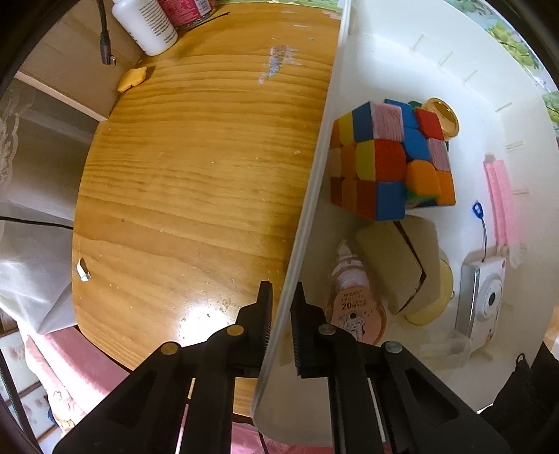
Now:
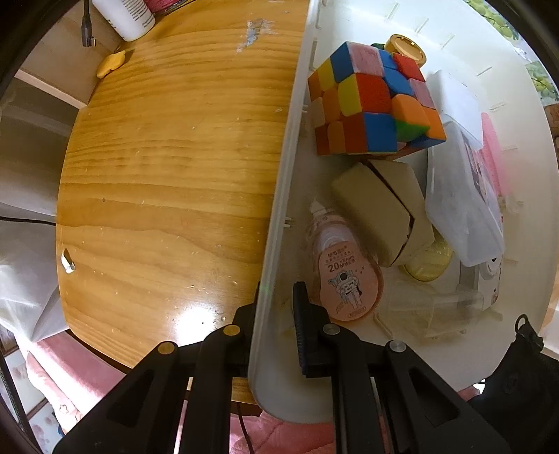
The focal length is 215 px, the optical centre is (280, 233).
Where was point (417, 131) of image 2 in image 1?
[427, 198]
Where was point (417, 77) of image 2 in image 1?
[437, 136]
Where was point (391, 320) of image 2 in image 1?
hidden
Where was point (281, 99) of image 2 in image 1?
[301, 141]
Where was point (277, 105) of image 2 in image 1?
[296, 147]
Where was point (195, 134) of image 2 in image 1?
[215, 170]
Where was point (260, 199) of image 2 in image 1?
[273, 241]
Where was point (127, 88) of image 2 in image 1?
[148, 108]
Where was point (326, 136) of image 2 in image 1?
[341, 190]
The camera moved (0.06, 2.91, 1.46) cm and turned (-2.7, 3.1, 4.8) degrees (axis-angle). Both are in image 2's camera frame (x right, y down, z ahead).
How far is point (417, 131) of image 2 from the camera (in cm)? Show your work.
In image 1: (427, 198)
Lens distortion: too large to triangulate
Depth ≈ 10.5 cm
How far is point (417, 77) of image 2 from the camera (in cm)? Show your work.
In image 1: (437, 136)
Lens distortion: too large to triangulate
Depth ≈ 10.2 cm
